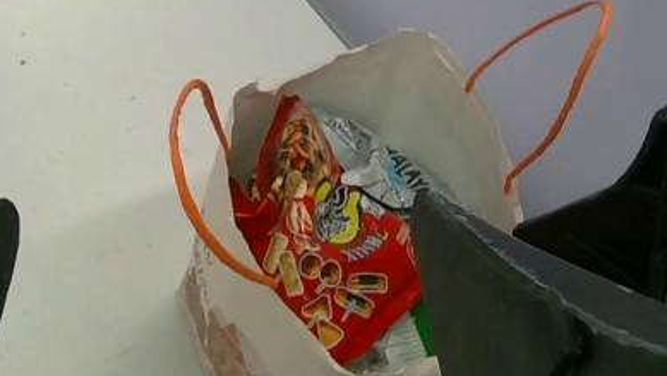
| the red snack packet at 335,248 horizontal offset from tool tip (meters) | 0.050 right |
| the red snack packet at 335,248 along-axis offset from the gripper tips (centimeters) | 8.6 |
